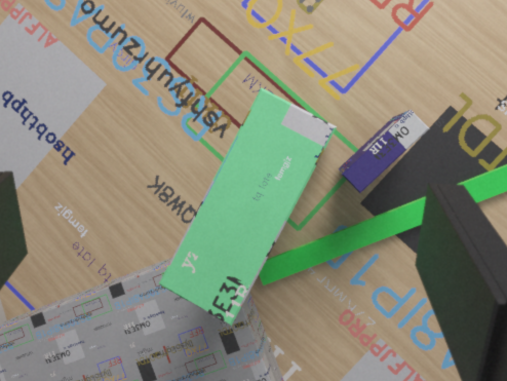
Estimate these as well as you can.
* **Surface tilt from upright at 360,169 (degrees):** 90 deg
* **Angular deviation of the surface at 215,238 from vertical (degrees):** 90 deg
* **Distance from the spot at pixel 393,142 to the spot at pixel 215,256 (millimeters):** 127 mm
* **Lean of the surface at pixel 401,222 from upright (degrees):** 90 deg
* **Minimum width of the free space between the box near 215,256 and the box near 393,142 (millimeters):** 15 mm
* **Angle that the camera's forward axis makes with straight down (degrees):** 9 deg
